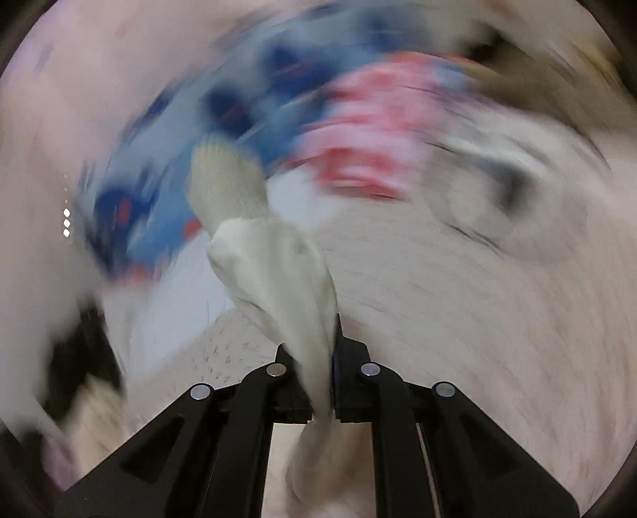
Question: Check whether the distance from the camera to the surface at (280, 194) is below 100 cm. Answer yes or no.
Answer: Yes

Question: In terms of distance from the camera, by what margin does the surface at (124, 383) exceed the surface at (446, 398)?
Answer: 32.5 cm

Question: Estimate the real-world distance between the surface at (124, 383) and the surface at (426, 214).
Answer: 68.8 cm

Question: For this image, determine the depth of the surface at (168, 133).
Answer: 56.3 cm

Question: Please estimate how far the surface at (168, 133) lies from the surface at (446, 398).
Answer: 81.8 cm

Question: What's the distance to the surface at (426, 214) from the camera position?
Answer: 27.4 cm

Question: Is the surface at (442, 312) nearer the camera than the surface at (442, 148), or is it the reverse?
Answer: The surface at (442, 312)

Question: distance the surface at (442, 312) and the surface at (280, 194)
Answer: 39.1 cm

